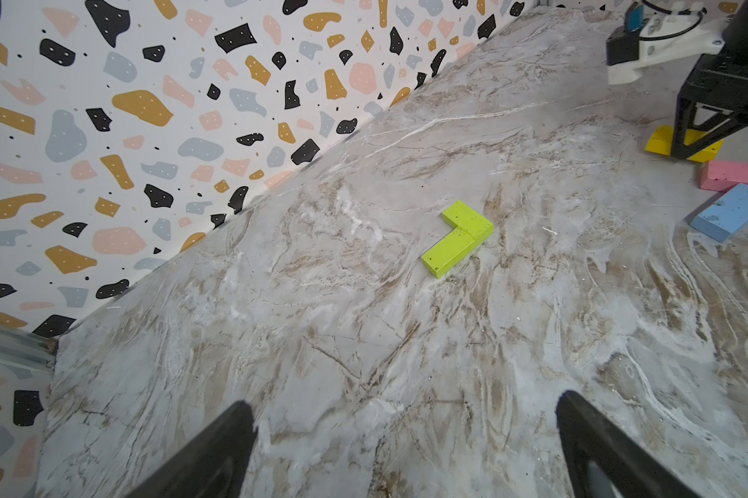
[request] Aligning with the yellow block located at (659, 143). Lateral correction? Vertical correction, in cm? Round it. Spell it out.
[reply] Right: thirty-two centimetres; up: three centimetres.
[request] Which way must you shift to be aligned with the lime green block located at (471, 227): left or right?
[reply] Right.
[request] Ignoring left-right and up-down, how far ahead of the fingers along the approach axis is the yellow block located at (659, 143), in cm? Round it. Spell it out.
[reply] Thirty centimetres.
